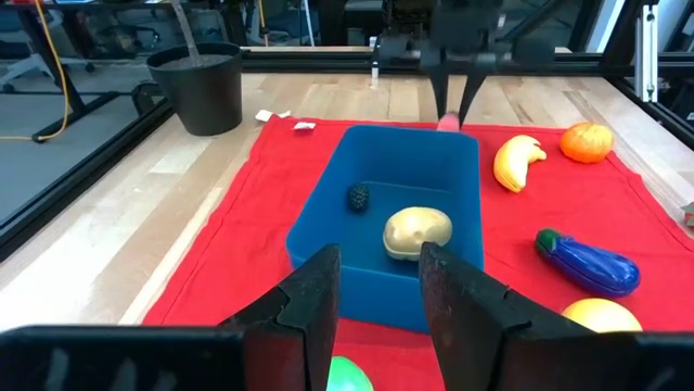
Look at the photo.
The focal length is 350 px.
TCP advance needed to reach the red cloth seen at 591,201 - 0.232 m
TCP advance needed to reach the dark berry seen at 358,191 - 0.231 m
TCP advance needed to reach the tan potato seen at 420,224 - 0.162 m
the red cloth seen at 591,201 side relative to gripper (left/right) - Right
lateral move to align with the dark berry seen at 358,191 - Left by 0.003 m
